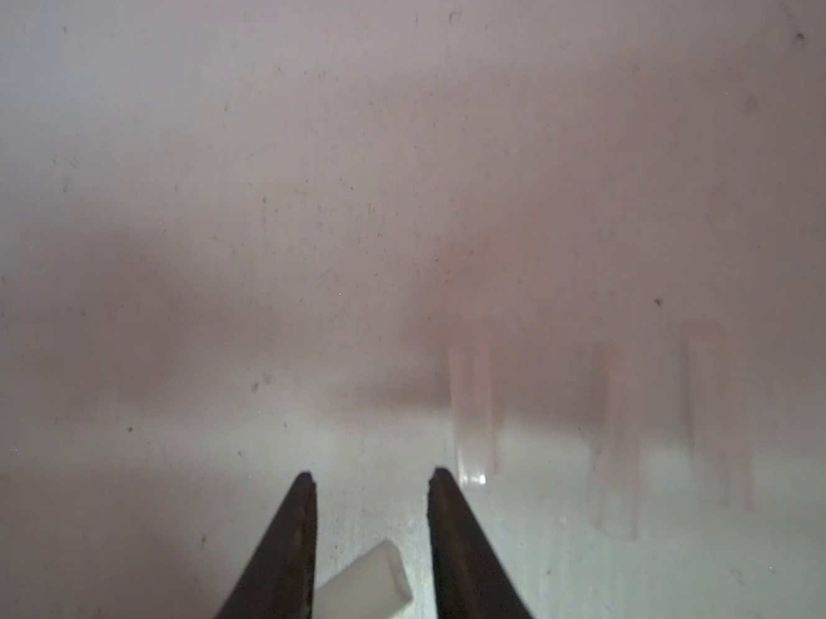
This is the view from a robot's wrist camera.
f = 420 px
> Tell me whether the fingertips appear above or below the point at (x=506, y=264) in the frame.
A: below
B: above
A
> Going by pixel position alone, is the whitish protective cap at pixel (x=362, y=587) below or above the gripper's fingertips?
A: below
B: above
A
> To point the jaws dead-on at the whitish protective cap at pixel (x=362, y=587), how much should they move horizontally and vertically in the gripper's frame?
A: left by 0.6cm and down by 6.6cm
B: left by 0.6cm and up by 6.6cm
A
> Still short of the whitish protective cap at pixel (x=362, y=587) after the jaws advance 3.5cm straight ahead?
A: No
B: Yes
A
